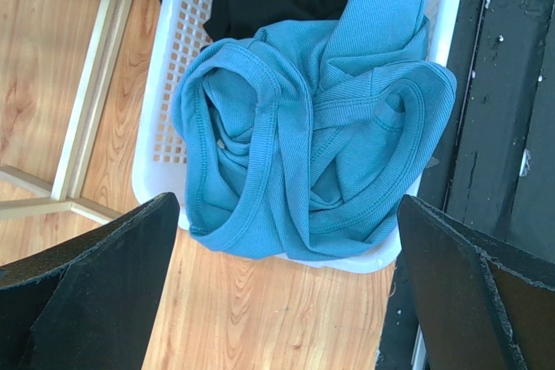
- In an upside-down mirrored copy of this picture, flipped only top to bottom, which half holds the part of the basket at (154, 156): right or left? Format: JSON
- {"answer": "left"}
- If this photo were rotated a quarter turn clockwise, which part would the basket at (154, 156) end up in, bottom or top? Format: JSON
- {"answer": "top"}
